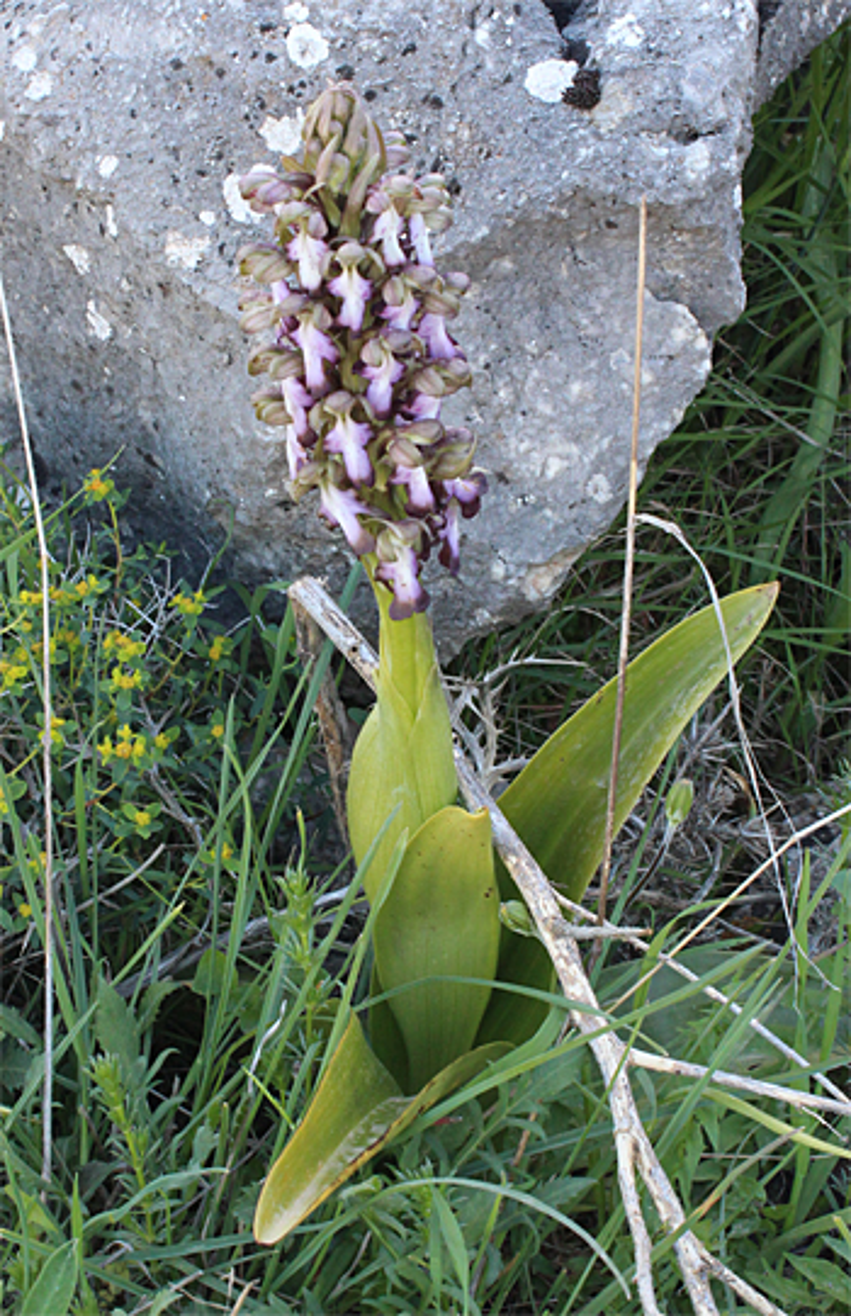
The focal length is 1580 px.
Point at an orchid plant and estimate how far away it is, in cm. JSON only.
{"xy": [404, 765], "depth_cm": 71.0}
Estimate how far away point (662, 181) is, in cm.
89.9
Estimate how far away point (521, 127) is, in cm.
90.2
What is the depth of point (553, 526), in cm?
95.2
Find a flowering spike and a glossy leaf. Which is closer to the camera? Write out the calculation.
Flowering spike: at (361, 341), depth ≈ 63.8 cm
Glossy leaf: at (584, 769), depth ≈ 76.7 cm
Compare the depths: 63.8 < 76.7
Closer to the camera: flowering spike
